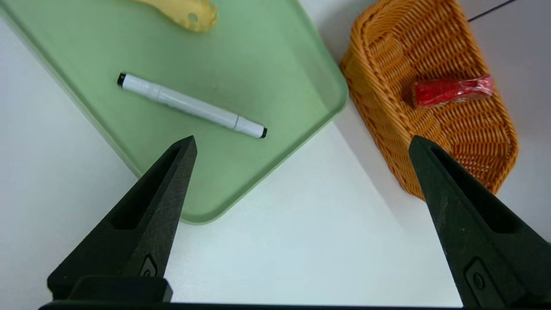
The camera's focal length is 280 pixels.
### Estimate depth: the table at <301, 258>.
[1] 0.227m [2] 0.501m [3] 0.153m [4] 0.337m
4

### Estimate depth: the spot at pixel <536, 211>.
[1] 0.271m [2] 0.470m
2

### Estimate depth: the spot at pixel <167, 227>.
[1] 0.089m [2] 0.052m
1

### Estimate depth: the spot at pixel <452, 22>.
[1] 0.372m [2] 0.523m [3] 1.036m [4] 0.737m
1

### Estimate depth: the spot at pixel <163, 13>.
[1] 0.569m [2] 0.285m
2

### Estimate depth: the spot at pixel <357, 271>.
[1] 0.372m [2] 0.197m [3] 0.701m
1

